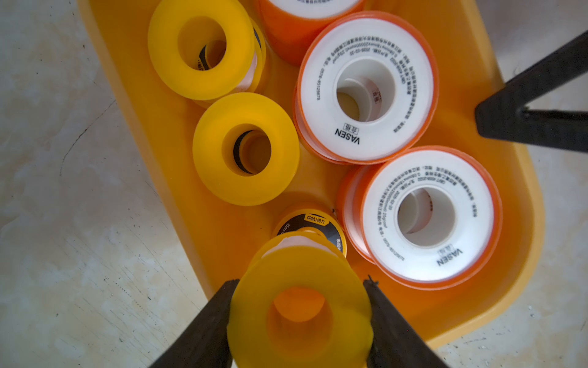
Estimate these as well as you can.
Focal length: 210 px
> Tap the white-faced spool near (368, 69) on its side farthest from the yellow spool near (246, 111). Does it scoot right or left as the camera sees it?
left
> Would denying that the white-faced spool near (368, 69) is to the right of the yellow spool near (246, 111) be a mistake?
yes
